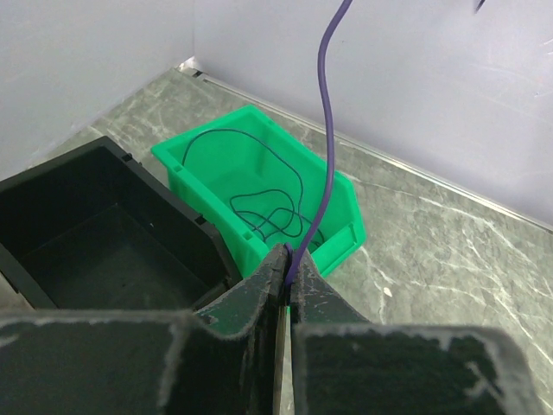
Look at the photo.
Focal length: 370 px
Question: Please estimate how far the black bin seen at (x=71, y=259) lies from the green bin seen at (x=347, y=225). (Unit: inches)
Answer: Best guess: 10 inches.

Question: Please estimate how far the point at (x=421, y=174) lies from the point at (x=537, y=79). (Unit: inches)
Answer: Best guess: 7 inches.

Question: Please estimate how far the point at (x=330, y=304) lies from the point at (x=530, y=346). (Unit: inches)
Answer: Best guess: 15 inches.

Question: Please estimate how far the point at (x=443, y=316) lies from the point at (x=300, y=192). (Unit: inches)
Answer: Best guess: 8 inches.

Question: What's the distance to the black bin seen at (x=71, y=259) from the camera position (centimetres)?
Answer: The depth is 34 centimetres.

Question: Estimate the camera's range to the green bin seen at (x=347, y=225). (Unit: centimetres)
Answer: Roughly 36 centimetres.

